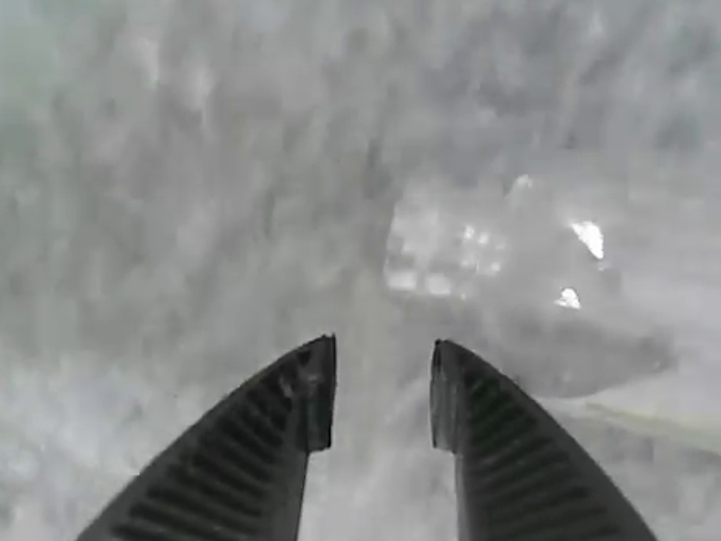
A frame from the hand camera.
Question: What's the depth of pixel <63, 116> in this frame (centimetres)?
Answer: 14.4 centimetres.

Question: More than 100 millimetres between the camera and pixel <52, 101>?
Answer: Yes.

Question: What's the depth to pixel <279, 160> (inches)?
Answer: 5.4 inches.

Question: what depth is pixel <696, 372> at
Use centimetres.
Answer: 13.2 centimetres.

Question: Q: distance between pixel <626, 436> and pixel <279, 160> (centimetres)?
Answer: 8.9 centimetres.

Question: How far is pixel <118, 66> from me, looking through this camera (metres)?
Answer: 0.136 metres.

